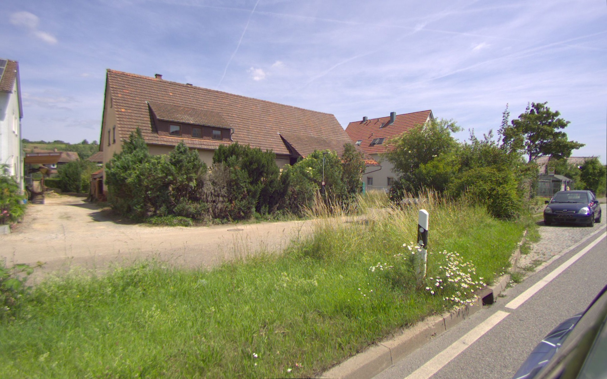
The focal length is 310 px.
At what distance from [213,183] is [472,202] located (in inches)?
471

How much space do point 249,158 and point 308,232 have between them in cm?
1073

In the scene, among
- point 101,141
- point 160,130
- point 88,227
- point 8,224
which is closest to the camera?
point 8,224

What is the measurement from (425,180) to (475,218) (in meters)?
5.69

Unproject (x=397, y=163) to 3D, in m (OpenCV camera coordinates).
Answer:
(5.41, -1.17, 17.31)

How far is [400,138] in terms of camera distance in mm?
17233

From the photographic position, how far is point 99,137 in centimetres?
2817

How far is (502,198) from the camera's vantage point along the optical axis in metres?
11.4

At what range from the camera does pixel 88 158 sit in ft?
199

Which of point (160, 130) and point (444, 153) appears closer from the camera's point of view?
point (444, 153)

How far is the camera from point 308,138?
107 feet

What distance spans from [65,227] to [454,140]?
19220 millimetres

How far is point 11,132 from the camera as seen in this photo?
739 inches

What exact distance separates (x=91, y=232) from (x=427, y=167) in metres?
15.5

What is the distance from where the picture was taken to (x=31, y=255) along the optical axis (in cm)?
923

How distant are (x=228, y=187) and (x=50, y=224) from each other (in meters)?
8.62

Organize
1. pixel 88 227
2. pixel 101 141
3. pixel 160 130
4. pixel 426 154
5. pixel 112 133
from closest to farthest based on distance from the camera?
pixel 88 227 → pixel 426 154 → pixel 160 130 → pixel 112 133 → pixel 101 141

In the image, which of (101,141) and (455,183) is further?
(101,141)

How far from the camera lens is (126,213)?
1668 centimetres

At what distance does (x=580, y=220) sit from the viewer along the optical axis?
1294cm

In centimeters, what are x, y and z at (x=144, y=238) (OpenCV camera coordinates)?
(-608, 199, 1230)

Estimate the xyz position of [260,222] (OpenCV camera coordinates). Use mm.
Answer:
(-2151, 1926, 17227)

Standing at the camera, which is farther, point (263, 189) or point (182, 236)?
point (263, 189)
